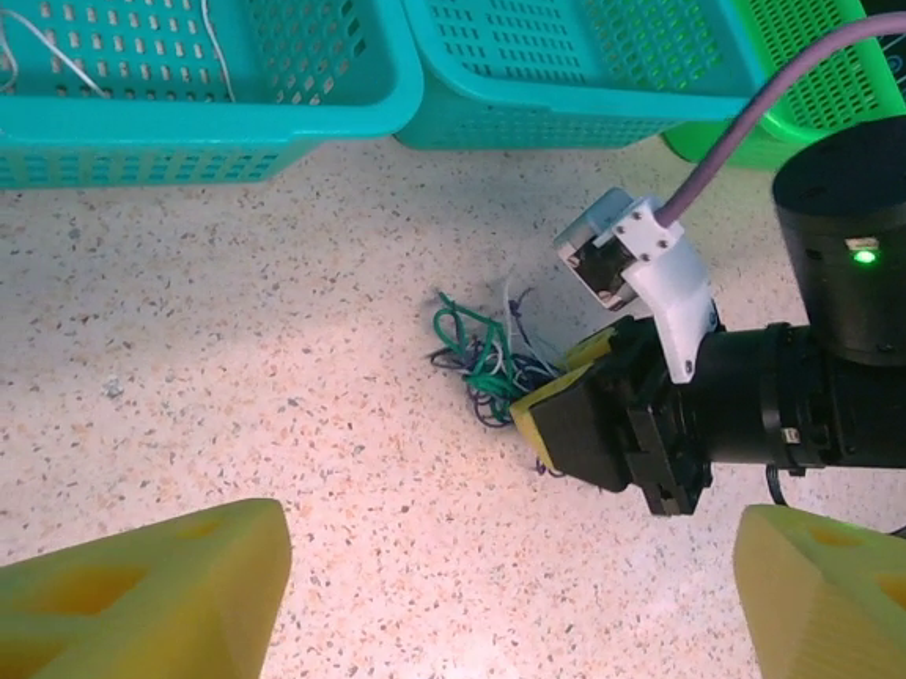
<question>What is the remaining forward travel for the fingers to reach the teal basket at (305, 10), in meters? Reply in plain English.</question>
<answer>The approach-axis offset between the TCP and the teal basket at (305, 10) is 0.257 m.</answer>
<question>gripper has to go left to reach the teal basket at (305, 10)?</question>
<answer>yes</answer>
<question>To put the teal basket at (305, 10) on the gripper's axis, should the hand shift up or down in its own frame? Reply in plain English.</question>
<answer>In the gripper's frame, the vertical direction toward the teal basket at (305, 10) is up.</answer>
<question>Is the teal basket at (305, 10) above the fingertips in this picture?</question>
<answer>Yes.</answer>
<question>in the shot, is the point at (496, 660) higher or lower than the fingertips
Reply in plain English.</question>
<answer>The point at (496, 660) is lower in the shot.</answer>
